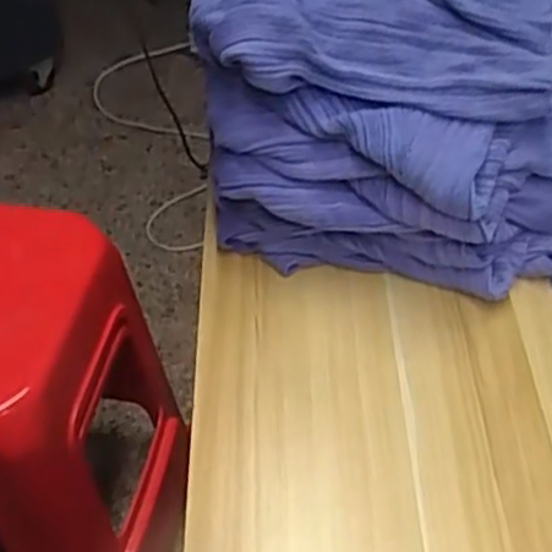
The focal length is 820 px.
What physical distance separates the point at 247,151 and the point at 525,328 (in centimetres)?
22.8

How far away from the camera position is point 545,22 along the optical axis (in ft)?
1.878

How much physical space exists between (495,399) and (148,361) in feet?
2.012

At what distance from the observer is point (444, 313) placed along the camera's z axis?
59.1 centimetres

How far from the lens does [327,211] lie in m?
0.568

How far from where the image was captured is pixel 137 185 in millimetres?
1764

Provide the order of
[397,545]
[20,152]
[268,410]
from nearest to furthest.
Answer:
[397,545]
[268,410]
[20,152]

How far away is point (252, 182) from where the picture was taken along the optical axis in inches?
22.04

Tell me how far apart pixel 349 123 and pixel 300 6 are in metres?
0.077

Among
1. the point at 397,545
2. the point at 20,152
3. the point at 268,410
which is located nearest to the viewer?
the point at 397,545

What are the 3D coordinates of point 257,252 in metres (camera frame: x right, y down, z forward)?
(-0.013, -0.017, 0.615)

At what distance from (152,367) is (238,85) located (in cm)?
60.2

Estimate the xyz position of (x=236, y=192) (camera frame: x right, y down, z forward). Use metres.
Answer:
(-0.027, -0.056, 0.569)

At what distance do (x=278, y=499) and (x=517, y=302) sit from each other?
0.228 metres

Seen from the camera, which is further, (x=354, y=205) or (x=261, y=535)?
(x=354, y=205)

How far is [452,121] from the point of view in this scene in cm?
54.2

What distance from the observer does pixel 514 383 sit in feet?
1.773

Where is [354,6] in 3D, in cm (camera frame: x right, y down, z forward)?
(5.0, -17.1, 54.0)

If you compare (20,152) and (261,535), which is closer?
(261,535)

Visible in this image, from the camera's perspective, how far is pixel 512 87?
552 mm

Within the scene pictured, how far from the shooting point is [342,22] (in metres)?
0.540

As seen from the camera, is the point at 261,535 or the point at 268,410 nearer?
the point at 261,535

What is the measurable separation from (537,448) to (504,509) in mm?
50
